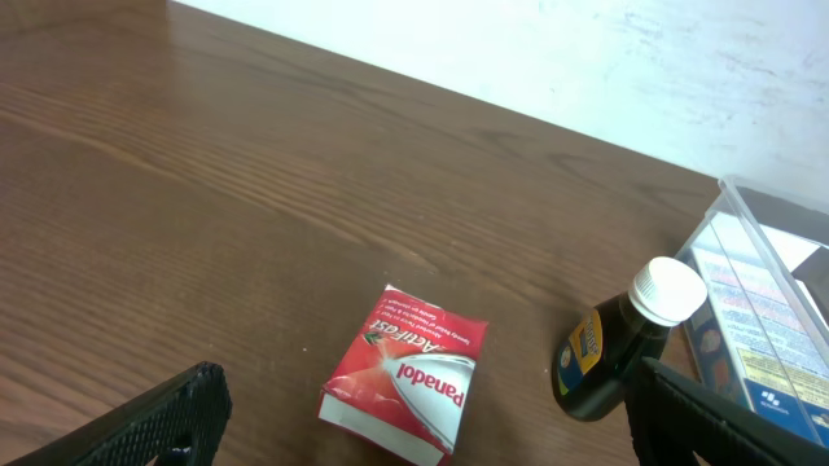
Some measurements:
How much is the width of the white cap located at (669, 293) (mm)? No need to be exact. 30 millimeters
